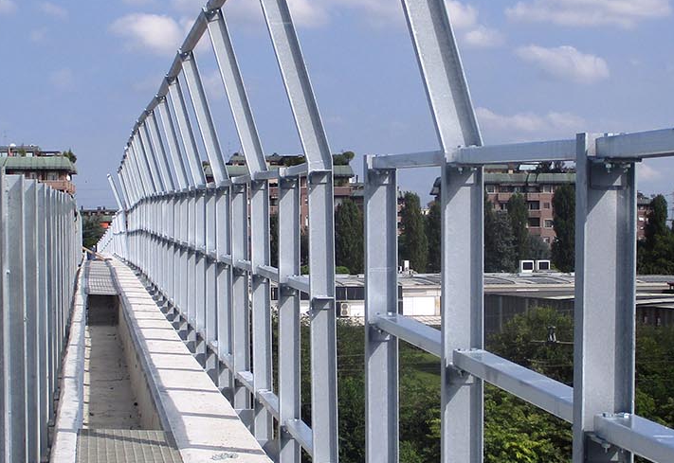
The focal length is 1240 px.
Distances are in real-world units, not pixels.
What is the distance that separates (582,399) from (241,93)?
242 inches

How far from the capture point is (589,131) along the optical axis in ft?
9.51

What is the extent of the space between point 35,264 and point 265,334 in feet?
9.22

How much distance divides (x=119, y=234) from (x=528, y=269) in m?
37.5

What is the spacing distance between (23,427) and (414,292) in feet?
6.19

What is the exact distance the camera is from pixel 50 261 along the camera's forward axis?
8.69 meters

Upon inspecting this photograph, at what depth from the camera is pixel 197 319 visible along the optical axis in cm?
1229

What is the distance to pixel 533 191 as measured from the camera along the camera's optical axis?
397 cm

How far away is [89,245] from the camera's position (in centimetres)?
7033

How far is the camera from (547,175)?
3596 mm

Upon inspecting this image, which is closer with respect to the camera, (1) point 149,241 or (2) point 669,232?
(2) point 669,232

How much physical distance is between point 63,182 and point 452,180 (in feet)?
129

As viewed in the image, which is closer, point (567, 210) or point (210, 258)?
point (567, 210)

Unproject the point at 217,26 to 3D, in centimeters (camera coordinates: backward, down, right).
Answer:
(-886, -146, -86)

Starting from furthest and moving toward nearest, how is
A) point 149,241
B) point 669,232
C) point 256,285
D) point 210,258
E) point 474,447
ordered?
1. point 149,241
2. point 210,258
3. point 256,285
4. point 474,447
5. point 669,232

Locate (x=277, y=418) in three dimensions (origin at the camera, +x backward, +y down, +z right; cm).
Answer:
(-762, 116, -37)

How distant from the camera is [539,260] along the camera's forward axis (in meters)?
4.40

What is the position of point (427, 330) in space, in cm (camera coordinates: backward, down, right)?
(-464, 37, 34)

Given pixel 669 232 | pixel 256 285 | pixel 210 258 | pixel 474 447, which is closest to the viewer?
pixel 669 232

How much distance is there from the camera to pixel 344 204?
7.42 meters

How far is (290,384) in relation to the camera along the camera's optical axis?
742 centimetres

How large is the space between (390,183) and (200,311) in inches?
281

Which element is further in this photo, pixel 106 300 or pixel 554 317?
pixel 106 300
